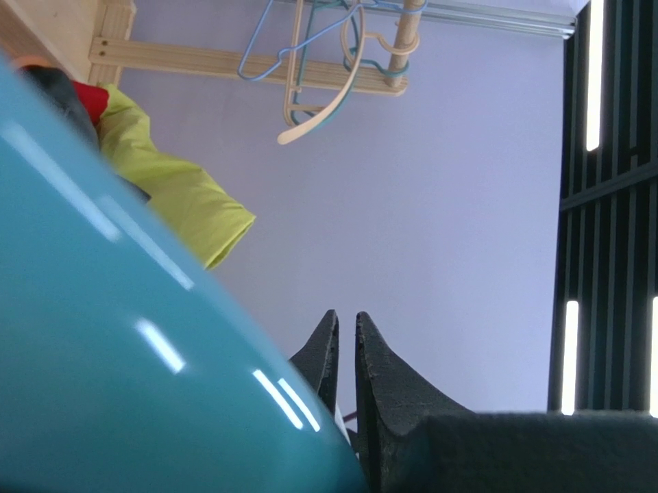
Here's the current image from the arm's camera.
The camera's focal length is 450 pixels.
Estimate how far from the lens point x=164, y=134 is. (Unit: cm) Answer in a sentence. It's 87.1 cm away.
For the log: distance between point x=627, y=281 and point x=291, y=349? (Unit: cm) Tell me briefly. Just about 208.7 cm.
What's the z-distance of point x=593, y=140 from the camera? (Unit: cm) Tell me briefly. Roughly 261.6 cm from the viewpoint.
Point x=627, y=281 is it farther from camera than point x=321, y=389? yes
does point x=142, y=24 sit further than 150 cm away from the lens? no
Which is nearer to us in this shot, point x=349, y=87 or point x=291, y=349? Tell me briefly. point x=349, y=87
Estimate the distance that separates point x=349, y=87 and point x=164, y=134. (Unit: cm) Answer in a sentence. That's roughly 38.1 cm.
